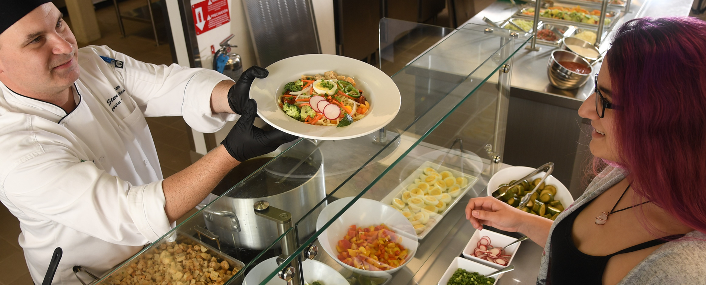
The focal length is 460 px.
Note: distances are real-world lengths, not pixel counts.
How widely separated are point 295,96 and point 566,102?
6.73 ft

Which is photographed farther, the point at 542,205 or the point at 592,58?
the point at 592,58

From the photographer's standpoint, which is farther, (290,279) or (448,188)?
(448,188)

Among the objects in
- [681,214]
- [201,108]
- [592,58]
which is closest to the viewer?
[681,214]

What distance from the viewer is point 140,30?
6359 millimetres

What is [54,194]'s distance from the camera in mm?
1167

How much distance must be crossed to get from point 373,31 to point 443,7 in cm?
211

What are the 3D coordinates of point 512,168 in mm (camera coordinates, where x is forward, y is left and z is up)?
(1862, -645, -105)

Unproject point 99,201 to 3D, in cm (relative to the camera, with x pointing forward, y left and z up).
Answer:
(118, 65, -15)

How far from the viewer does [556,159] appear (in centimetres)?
300

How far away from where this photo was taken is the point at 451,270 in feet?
4.88

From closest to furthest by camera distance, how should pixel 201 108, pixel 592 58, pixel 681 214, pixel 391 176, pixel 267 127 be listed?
1. pixel 681 214
2. pixel 391 176
3. pixel 201 108
4. pixel 592 58
5. pixel 267 127

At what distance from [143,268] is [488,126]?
4.54 ft

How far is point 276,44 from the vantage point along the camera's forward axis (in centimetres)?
379

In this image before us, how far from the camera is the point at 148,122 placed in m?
4.37

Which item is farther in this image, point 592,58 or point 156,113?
point 592,58

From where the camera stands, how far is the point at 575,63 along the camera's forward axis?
2908 millimetres

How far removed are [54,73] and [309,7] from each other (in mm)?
2991

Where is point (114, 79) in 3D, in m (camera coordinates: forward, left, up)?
(1.66, 0.86, 0.23)

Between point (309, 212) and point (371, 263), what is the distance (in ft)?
1.61

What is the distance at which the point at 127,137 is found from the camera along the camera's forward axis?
5.41 ft

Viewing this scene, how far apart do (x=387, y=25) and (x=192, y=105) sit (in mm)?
2451

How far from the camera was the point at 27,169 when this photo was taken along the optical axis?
117 centimetres
